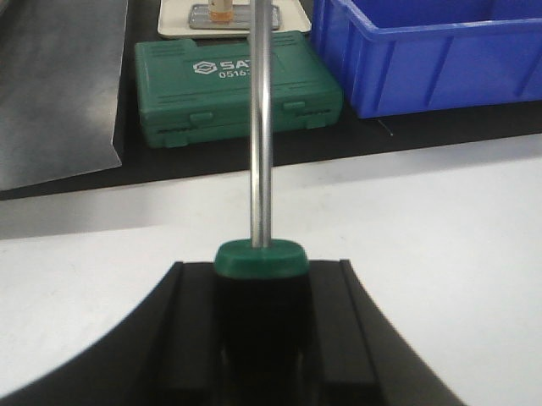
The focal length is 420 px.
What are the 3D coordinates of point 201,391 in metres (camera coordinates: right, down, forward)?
(-0.010, 0.034, 0.069)

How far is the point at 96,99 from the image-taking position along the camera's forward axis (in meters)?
0.734

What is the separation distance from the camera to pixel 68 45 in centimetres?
91.2

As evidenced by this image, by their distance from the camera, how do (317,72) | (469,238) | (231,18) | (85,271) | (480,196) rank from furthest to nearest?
(231,18) > (317,72) > (480,196) > (469,238) > (85,271)

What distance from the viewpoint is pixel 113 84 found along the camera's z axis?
0.765 m

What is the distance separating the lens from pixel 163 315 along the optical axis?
8.5cm

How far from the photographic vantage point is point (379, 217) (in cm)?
64.6

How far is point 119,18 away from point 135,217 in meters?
0.574

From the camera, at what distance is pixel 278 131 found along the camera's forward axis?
739 mm

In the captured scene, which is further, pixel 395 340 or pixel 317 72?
pixel 317 72

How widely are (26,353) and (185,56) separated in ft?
1.775

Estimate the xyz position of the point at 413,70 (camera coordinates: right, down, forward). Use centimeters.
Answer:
(25.7, -19.0, 71.3)

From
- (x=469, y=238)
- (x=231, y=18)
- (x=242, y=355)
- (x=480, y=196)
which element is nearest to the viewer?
(x=242, y=355)

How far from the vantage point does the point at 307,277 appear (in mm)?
99

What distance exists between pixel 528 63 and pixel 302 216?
501 millimetres

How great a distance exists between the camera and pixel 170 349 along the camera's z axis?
78 millimetres

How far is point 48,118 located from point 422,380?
2.461 ft

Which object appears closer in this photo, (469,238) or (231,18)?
(469,238)

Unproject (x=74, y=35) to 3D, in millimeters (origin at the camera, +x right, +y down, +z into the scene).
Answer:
(-420, -333, 951)

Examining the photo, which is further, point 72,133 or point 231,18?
point 231,18

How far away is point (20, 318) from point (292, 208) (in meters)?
0.392

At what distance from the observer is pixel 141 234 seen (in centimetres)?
61.1

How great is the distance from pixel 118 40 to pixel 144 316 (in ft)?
2.889
